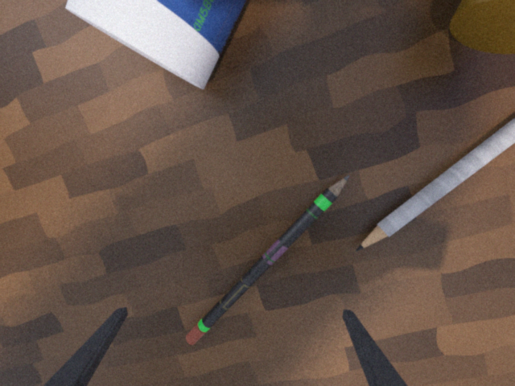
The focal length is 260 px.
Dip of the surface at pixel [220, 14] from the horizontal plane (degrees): 74
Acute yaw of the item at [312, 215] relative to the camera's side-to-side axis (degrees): 49
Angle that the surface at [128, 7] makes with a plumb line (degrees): 75
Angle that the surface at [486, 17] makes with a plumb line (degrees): 0
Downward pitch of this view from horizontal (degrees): 78
